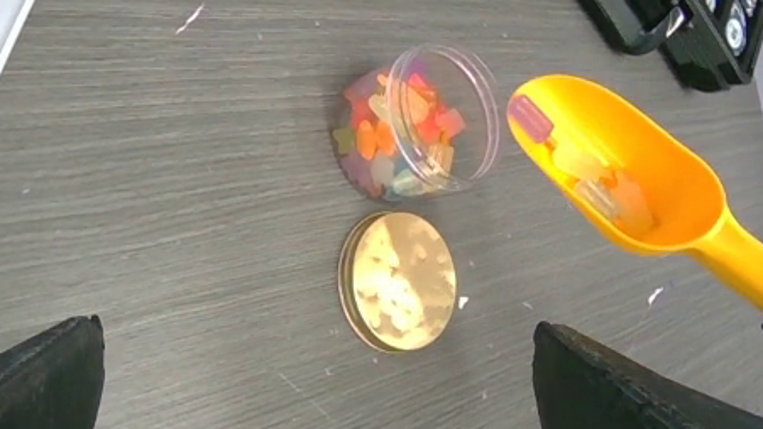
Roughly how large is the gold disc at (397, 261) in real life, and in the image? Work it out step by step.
Physical span ≈ 8.0 cm
Edges: (397, 213), (397, 350)
Apparent span = 350 − 213 = 137 px
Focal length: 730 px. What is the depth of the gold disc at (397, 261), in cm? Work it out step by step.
Distance = focal length × physical span ÷ apparent span = 730 × 8.0 ÷ 137 = 42.6 cm
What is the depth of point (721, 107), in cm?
72.9
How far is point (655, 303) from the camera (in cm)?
61.1
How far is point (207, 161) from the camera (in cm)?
37.7
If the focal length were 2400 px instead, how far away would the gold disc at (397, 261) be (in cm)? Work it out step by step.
Distance = focal length × physical span ÷ apparent span = 2400 × 8.0 ÷ 137 = 140.1 cm
